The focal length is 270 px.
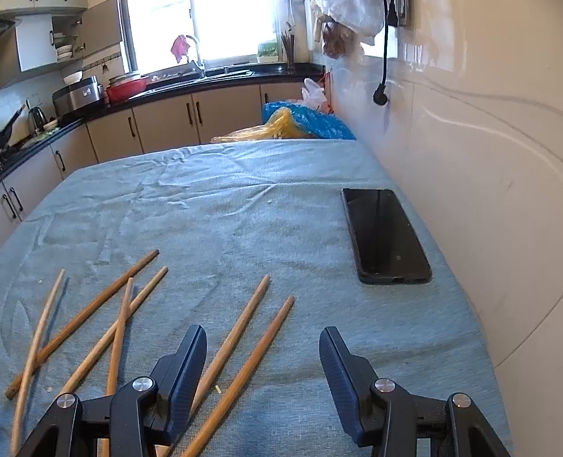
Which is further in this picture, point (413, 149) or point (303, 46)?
point (303, 46)

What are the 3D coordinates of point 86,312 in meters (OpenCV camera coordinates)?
(-0.187, 0.076, 0.202)

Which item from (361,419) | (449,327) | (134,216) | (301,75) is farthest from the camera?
(301,75)

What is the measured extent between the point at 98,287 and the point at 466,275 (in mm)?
495

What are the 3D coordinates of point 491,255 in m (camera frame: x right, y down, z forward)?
(0.287, 0.026, 0.288)

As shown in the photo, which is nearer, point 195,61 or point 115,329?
point 115,329

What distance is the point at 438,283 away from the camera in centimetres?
23.0

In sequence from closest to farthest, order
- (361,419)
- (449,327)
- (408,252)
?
(361,419) < (449,327) < (408,252)

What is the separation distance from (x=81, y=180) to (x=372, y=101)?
30.46 inches

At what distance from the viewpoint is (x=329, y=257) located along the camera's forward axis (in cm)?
26.6

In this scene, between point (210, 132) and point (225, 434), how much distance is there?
1492 mm

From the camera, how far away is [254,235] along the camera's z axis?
296 mm

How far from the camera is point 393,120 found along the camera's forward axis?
0.579 metres

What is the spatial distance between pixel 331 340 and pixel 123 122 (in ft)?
5.511

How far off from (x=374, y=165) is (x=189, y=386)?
0.448 metres

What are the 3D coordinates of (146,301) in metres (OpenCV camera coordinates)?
(-0.125, 0.065, 0.222)

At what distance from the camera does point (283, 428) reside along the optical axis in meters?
0.135

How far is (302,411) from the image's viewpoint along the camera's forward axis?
0.145m

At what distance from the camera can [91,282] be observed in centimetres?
23.9

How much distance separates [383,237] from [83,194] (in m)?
0.516

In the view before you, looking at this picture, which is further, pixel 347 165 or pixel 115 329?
pixel 347 165

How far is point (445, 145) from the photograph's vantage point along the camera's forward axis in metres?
0.387

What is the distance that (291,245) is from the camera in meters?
0.281
